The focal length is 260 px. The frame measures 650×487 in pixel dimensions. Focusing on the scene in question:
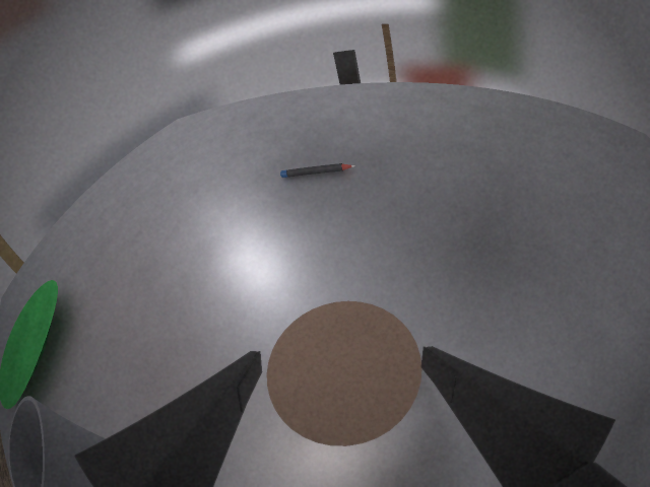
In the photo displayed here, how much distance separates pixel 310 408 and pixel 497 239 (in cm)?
19.9

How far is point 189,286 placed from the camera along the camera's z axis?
0.765 ft

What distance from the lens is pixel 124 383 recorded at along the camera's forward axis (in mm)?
165

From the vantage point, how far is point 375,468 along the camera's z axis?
10.5 cm

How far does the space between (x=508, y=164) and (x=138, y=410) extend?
0.473 metres

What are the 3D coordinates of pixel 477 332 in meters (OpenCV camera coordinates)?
(0.103, 0.060, 0.147)

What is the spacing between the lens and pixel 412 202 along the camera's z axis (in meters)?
0.249

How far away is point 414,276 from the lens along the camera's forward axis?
0.190m

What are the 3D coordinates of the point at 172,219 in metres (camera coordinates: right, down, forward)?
(-0.224, -0.035, 0.334)

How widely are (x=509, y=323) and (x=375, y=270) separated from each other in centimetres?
11.2

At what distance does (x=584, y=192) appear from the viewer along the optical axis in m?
0.202

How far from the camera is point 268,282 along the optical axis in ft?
0.712

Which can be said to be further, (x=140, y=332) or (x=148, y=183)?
(x=148, y=183)

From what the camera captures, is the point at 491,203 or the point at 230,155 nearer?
the point at 491,203

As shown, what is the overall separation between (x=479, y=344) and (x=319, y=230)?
171 millimetres

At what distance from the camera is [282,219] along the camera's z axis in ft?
0.895

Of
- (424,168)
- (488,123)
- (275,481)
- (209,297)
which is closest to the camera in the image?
(275,481)
